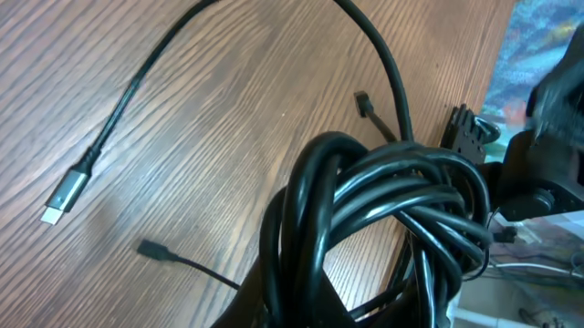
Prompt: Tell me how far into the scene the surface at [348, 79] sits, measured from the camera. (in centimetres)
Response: 39.5 centimetres

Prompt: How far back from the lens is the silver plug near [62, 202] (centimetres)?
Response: 23.6 centimetres

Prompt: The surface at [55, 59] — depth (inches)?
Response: 9.9 inches

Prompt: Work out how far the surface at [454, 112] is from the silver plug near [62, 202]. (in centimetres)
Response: 52.1 centimetres

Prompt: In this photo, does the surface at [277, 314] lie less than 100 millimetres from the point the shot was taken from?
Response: yes

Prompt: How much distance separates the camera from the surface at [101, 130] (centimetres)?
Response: 25.8 centimetres

